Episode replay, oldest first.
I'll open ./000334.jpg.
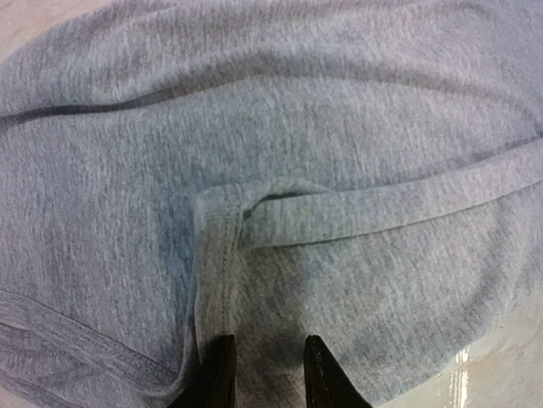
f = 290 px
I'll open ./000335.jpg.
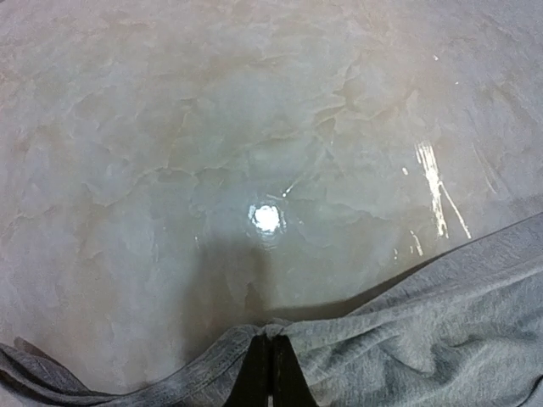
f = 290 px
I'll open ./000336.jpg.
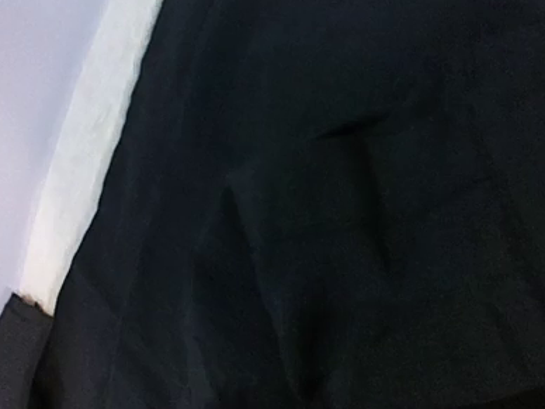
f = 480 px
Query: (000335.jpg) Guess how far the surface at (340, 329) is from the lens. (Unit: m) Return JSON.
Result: {"estimate_m": 0.125}
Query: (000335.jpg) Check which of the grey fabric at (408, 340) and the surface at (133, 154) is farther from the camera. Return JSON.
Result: {"estimate": "surface at (133, 154)"}
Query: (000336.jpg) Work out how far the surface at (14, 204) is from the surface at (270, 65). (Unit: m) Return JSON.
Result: {"estimate_m": 0.449}
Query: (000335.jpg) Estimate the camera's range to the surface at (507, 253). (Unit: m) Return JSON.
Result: {"estimate_m": 0.148}
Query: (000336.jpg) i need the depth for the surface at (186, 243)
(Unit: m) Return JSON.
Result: {"estimate_m": 0.242}
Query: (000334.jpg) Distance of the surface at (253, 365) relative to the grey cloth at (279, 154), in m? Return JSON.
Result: {"estimate_m": 0.080}
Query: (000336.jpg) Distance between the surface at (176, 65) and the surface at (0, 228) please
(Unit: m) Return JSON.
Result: {"estimate_m": 0.389}
